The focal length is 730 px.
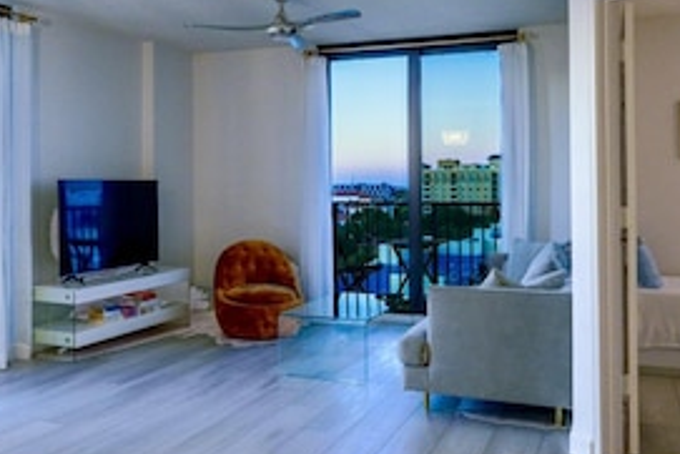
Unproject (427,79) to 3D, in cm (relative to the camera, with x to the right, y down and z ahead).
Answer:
(77, -134, 683)

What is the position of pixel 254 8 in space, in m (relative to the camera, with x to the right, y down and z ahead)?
(-0.67, -1.64, 5.58)

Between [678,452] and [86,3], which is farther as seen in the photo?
[86,3]

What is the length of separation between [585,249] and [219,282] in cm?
391

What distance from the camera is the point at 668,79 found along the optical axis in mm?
6233

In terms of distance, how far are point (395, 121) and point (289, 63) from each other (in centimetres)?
116

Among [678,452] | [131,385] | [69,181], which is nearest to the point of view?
[678,452]

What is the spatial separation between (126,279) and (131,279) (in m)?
0.05

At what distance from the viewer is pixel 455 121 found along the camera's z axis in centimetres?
672

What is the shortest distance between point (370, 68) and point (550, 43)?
5.32ft

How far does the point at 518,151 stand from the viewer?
6.26 m

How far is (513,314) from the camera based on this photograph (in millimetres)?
3802

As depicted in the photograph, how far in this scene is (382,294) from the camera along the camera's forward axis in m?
6.95

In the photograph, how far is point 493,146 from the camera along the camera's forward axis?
6.59 m

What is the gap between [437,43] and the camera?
6.67m

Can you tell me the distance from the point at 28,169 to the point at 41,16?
1203mm

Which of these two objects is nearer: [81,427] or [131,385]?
[81,427]

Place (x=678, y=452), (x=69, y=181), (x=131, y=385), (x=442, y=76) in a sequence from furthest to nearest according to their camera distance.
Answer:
(x=442, y=76) → (x=69, y=181) → (x=131, y=385) → (x=678, y=452)

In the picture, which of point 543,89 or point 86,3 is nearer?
point 86,3

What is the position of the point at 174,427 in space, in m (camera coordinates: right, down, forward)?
(-0.88, 1.06, 3.76)

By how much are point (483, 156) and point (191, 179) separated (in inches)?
111

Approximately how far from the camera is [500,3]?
18.3 ft

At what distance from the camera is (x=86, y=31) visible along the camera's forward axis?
238 inches
